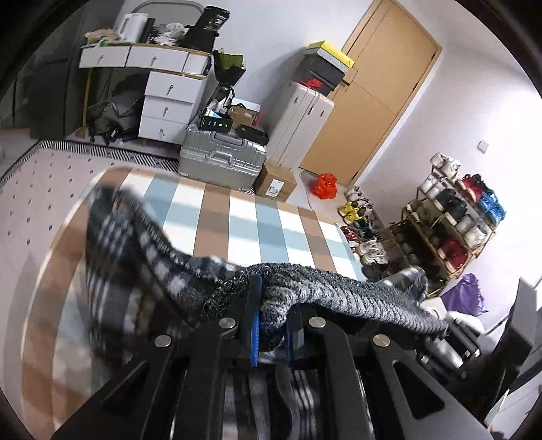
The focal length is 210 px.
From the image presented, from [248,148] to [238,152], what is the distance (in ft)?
0.189

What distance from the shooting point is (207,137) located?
3.336 ft

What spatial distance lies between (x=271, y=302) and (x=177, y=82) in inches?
52.88

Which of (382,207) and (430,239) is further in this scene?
(382,207)

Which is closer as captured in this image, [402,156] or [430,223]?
[430,223]

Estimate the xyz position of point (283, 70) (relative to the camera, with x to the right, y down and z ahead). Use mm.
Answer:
(105, -1251, 1263)

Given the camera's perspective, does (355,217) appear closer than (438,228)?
No

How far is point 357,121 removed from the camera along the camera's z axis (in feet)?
5.401

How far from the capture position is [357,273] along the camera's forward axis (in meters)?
0.409

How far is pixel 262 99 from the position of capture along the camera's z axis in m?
1.437

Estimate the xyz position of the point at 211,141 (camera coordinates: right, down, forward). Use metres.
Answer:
(-0.320, -0.491, 1.040)

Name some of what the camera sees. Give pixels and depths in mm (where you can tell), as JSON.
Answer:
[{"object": "checked mat", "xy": [244, 220]}, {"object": "garment", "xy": [339, 298], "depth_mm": 107}]

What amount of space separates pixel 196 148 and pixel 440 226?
5.314 feet

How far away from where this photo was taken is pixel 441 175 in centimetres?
104.7

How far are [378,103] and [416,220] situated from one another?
3.797 ft

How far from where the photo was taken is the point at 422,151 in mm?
1419

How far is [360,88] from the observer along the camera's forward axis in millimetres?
1403

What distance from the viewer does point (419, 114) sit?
1.436 meters
